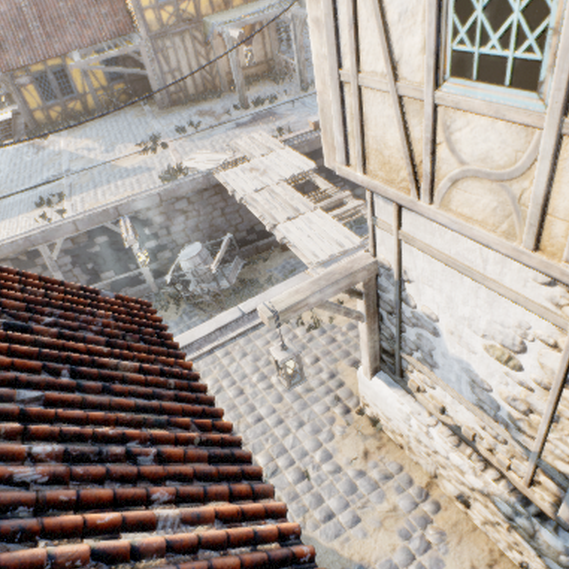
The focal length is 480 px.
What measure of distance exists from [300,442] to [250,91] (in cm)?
1877

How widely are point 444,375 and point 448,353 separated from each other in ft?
1.36

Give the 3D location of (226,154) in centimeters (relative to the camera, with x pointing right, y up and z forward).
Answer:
(-203, 434, 1652)

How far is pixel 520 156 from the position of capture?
3.37 m

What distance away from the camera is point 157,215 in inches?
634

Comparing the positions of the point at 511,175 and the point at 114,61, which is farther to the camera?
the point at 114,61

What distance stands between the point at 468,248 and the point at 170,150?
15909 millimetres

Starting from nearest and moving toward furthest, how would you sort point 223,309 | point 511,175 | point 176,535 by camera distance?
point 176,535
point 511,175
point 223,309

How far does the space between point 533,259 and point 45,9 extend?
26104 mm

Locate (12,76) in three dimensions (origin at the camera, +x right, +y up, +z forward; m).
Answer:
(-12.72, 9.58, 22.25)

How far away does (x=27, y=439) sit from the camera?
2841 mm

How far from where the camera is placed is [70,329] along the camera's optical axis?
4298 millimetres

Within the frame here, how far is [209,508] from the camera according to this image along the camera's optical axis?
303cm

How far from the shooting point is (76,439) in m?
3.05

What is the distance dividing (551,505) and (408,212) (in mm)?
3376

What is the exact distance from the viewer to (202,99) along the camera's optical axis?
22.6 meters

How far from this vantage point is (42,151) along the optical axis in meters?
21.3

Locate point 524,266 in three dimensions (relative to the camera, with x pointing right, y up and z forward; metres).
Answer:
(1.91, 0.12, 3.99)

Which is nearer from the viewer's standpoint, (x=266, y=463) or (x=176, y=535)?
(x=176, y=535)

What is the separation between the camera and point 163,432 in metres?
3.53

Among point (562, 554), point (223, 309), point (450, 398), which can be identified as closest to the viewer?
point (562, 554)

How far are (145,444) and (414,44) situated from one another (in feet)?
11.7

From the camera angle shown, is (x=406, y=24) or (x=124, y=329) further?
(x=124, y=329)
